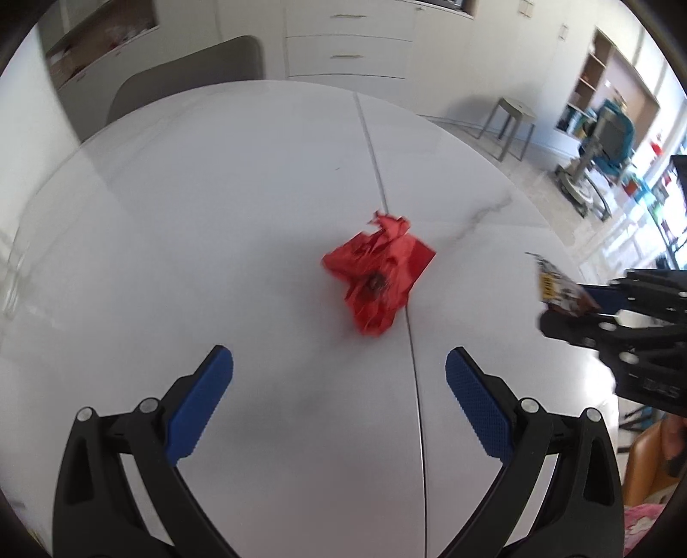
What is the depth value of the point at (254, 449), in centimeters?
13.4 cm

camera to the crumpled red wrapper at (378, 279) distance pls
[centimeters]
15.5 cm

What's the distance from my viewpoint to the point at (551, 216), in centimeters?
130.6 cm

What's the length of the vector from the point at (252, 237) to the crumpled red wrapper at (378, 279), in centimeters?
11.3 cm

